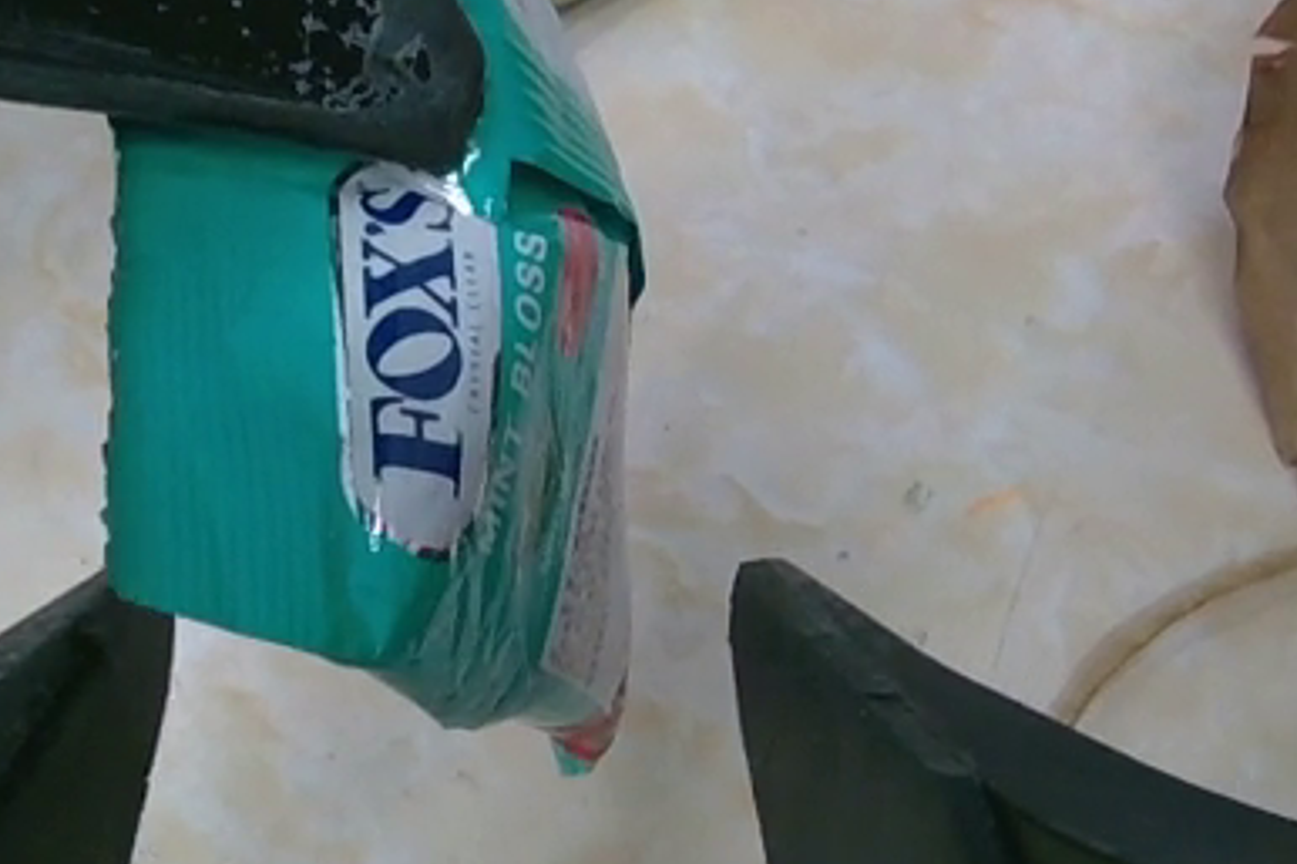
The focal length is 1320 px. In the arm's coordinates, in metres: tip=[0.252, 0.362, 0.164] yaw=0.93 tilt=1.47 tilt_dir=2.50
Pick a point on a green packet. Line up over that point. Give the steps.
Green packet: at (367, 354)
Going straight down, the gripper lands at: (450, 592)
Gap right in the image ≈ -0.005 m
Gap up in the image ≈ 0.000 m
Image right, in the arm's axes = (cos(yaw), sin(yaw)) = (cos(0.93), sin(0.93)) = (0.598, 0.802)
Image up, in the arm's axes = (-sin(yaw), cos(yaw)) = (-0.802, 0.598)
Move = gap right · image right + gap up · image up = -0.005 · (0.598, 0.802) + 0.000 · (-0.802, 0.598) = (-0.003, -0.004) m
New position = tip + move = (0.252, 0.362) + (-0.003, -0.004) = (0.249, 0.358) m
Distance to move = √((-0.003)² + (-0.004)²) = 0.005 m
Lined up already (within 0.02 m)? 0.005 < 0.02, so yes
